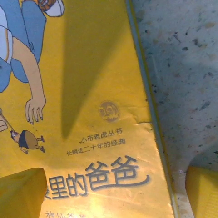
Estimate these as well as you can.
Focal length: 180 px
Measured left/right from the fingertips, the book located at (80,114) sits 17 millimeters left.
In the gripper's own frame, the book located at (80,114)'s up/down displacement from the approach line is 33 millimeters up.
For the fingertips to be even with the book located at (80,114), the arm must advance 8 millimeters.
